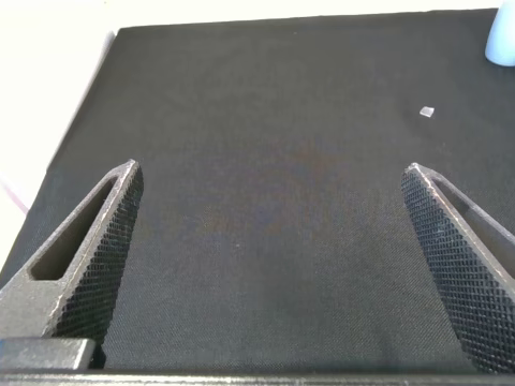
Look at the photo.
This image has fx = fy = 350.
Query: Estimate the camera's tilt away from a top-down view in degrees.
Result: 40
